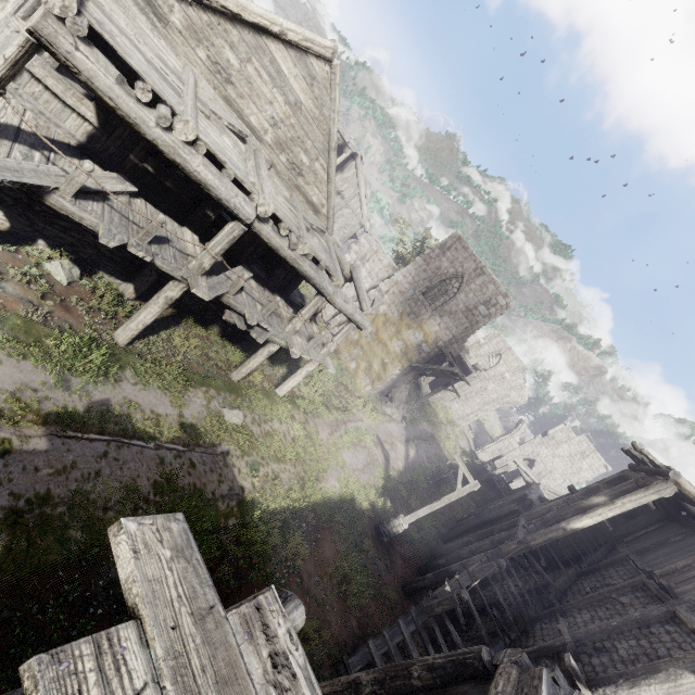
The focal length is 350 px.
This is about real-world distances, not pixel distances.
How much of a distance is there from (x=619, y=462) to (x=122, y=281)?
303ft

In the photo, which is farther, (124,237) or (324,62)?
(324,62)

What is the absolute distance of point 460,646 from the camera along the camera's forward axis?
1044 centimetres

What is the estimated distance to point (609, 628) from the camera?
928 cm

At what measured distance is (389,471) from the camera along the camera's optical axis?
19.8 meters

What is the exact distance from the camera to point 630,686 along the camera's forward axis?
7152mm

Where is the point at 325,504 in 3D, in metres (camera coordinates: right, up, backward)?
(-0.83, -5.86, -12.97)

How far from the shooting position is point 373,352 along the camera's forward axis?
23953 mm

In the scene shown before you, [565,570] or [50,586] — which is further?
[565,570]

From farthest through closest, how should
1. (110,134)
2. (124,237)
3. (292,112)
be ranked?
(292,112), (110,134), (124,237)

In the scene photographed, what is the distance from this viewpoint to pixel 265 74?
28.7 feet

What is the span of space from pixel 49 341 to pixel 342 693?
9.41 metres

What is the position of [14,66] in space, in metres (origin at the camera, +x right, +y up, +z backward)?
(-5.09, 4.29, -5.32)

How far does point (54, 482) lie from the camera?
6117mm

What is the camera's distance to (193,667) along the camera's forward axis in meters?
1.87

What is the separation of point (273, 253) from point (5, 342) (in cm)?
980

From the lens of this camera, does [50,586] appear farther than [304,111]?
No

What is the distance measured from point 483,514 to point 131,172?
79.1 feet

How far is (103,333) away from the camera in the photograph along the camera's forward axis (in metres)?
9.09

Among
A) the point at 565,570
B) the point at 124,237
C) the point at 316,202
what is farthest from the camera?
the point at 565,570

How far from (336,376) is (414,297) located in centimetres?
757

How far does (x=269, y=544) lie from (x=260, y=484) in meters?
1.69

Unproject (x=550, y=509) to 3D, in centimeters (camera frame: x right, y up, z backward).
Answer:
(949, -761, -1628)
